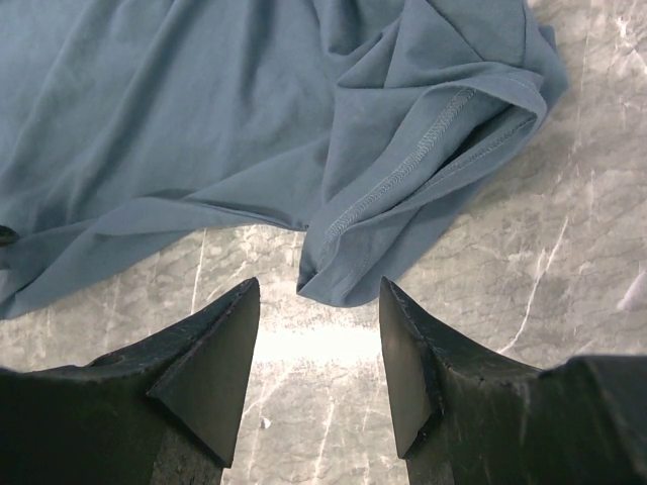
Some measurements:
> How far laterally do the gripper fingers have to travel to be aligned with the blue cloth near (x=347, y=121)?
Right 1.4 centimetres.
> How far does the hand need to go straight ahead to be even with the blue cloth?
~12.7 centimetres.
